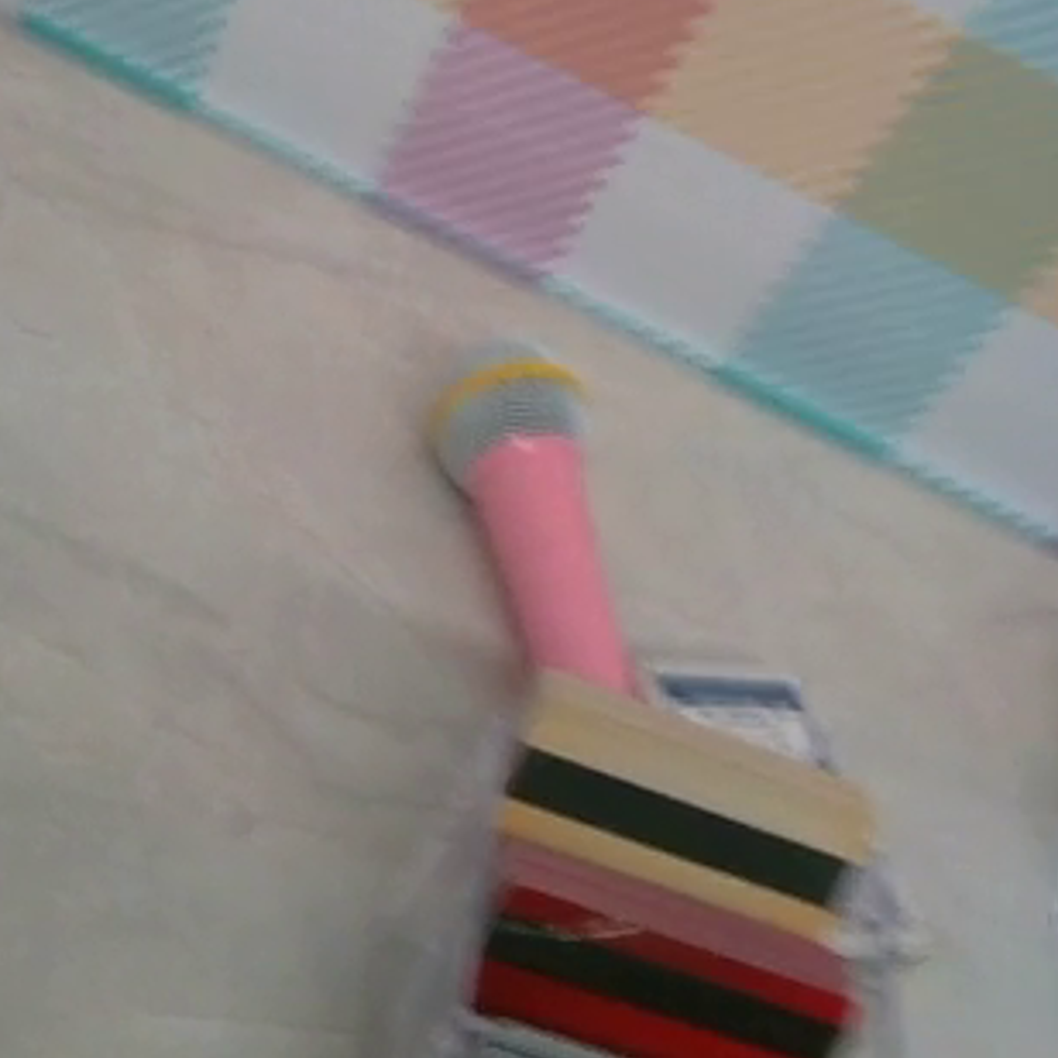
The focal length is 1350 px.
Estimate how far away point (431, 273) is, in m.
0.540
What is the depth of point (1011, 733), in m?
0.478
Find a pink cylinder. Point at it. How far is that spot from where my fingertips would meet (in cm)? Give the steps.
Where the fingertips would meet: at (407, 844), depth ≈ 9.3 cm
Pink cylinder: at (527, 482), depth ≈ 42.3 cm
Ahead = object depth − fingertip depth = 42.3 − 9.3 = 33.0 cm
Right of the fingertips ≈ 4.0 cm
Down from the fingertips ≈ 1.1 cm
Straight-line distance = √(ahead² + right² + down²) = √(33.0² + 4.0² + 1.1²) = 33.3 cm
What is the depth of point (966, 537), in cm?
56.1
